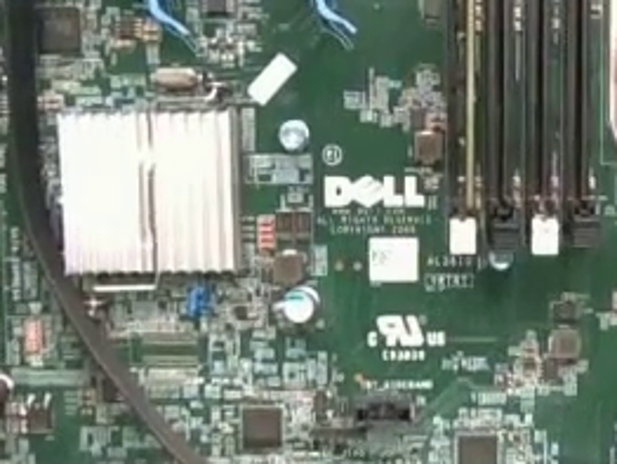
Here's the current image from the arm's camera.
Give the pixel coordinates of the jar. Not in frame.
